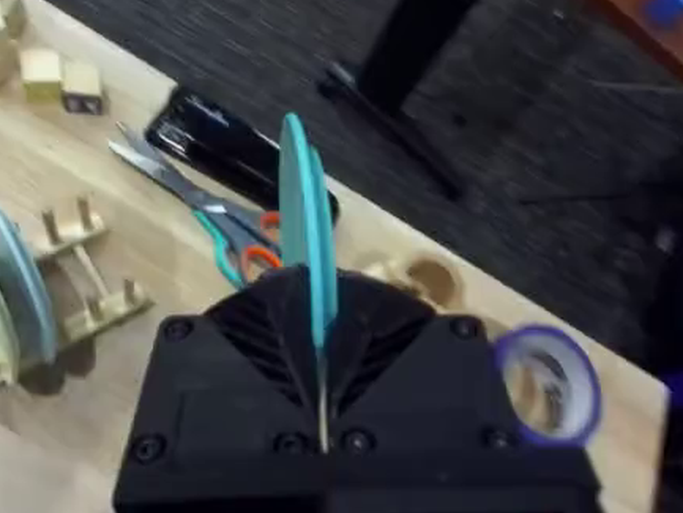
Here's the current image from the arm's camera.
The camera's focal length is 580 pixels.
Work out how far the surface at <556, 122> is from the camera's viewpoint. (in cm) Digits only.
199.3
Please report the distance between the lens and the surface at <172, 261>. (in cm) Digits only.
47.0
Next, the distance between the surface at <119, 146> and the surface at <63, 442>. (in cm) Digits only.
24.2
